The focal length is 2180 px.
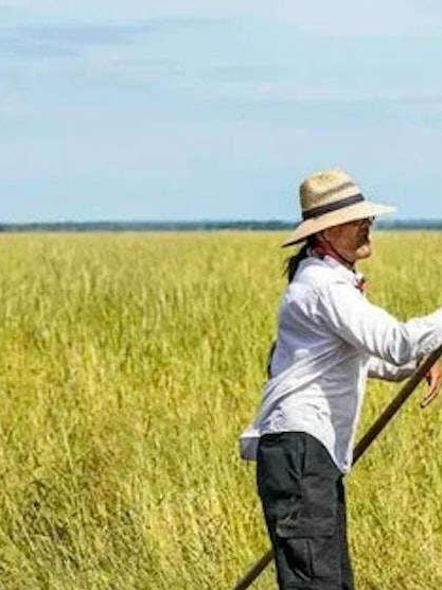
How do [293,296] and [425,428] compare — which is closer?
[293,296]

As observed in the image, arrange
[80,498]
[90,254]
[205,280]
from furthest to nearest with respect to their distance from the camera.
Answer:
[90,254] → [205,280] → [80,498]

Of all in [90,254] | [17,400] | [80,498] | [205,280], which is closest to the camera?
[80,498]

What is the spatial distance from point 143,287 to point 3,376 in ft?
29.3

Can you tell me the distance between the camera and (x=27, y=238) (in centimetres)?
7142

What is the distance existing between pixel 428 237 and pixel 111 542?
198 ft

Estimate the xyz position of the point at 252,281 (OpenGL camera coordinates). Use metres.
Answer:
(0.34, 0.14, -23.28)

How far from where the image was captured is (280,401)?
605 cm

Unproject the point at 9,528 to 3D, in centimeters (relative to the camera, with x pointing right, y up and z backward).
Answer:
(-98, -108, -1007)

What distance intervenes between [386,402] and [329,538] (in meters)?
5.60

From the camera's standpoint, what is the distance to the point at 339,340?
237 inches

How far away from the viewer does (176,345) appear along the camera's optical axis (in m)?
14.6

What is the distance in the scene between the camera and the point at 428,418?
1085cm

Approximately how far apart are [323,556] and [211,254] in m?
30.4

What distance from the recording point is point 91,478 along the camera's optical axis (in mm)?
10598

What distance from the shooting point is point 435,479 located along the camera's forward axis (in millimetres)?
9391

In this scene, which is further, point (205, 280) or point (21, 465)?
point (205, 280)

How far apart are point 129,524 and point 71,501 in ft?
2.67

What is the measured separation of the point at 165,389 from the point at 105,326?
4658mm

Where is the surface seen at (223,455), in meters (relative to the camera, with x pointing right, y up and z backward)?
(0.01, -0.76, -10.28)

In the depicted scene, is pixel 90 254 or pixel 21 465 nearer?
pixel 21 465

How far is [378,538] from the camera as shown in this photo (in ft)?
28.2

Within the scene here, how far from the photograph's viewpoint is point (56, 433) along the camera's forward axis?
1144 centimetres
